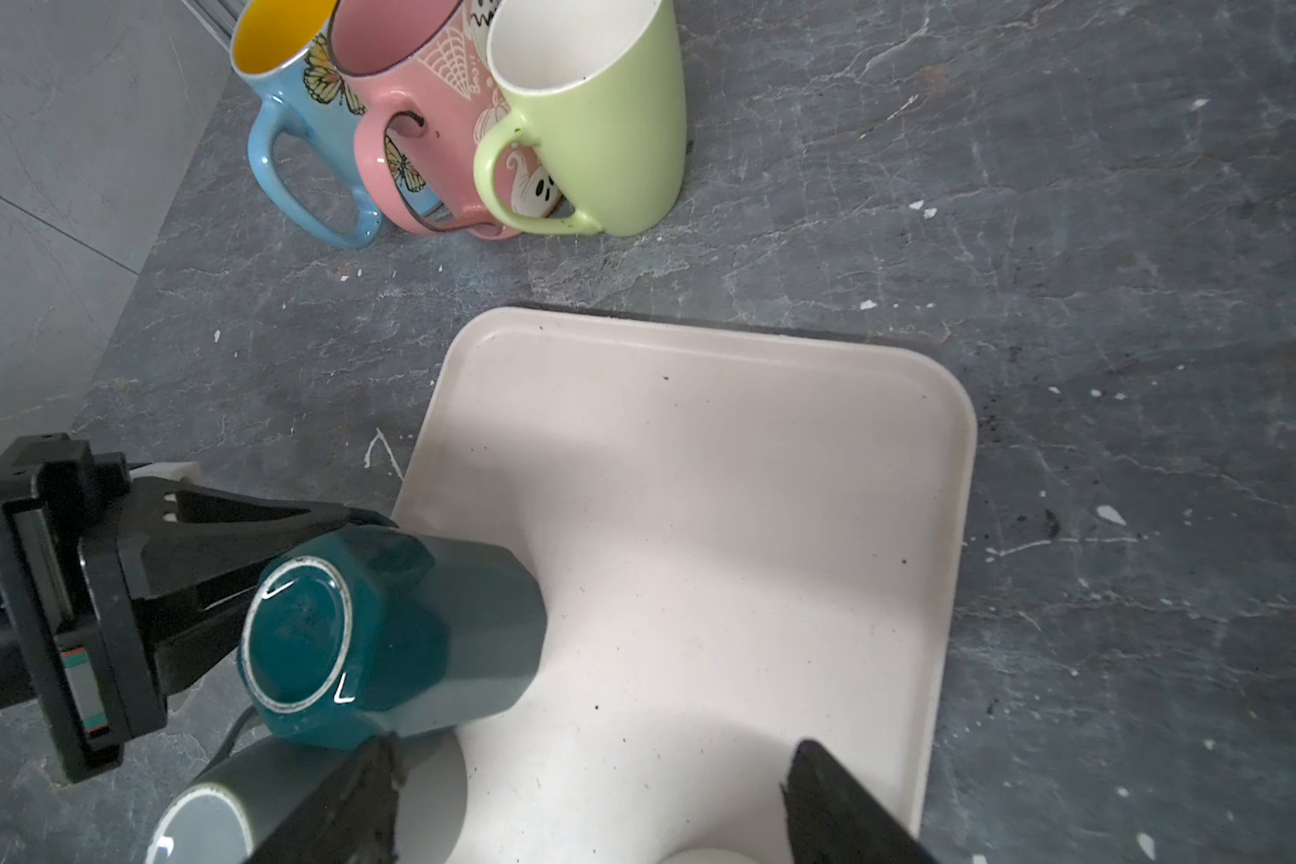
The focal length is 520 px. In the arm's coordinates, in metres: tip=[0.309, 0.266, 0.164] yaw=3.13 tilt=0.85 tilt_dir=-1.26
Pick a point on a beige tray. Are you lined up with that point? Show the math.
Beige tray: pixel (719, 485)
Spot straight below the gripper: (704, 695)
Gap right in the image ≈ 0.015 m
Gap up in the image ≈ 0.088 m
Image right, in the arm's axes = (cos(yaw), sin(yaw)) = (cos(3.13), sin(3.13)) = (-1.000, 0.012)
Image up, in the arm's axes = (-sin(yaw), cos(yaw)) = (-0.012, -1.000)
Move = gap right × image right + gap up × image up = 0.015 × (-1.000, 0.012) + 0.088 × (-0.012, -1.000) = (-0.016, -0.088) m
Target = tip + move = (0.309, 0.266) + (-0.016, -0.088) = (0.293, 0.178) m
Length of the move = √((-0.016)² + (-0.088)²) = 0.089 m
Lined up (within 0.02 m)? 0.089 ≥ 0.02, so no
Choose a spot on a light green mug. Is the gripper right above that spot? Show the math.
Light green mug: pixel (617, 152)
Spot straight below the gripper: (704, 695)
Gap right in the image ≈ -0.013 m
Gap up in the image ≈ 0.224 m
Image right, in the arm's axes = (cos(yaw), sin(yaw)) = (cos(3.13), sin(3.13)) = (-1.000, 0.012)
Image up, in the arm's axes = (-sin(yaw), cos(yaw)) = (-0.012, -1.000)
Move = gap right × image right + gap up × image up = -0.013 × (-1.000, 0.012) + 0.224 × (-0.012, -1.000) = (0.010, -0.224) m
Target = tip + move = (0.309, 0.266) + (0.010, -0.224) = (0.319, 0.042) m
Length of the move = √(0.010² + (-0.224)²) = 0.224 m
Lined up (within 0.02 m)? 0.224 ≥ 0.02, so no
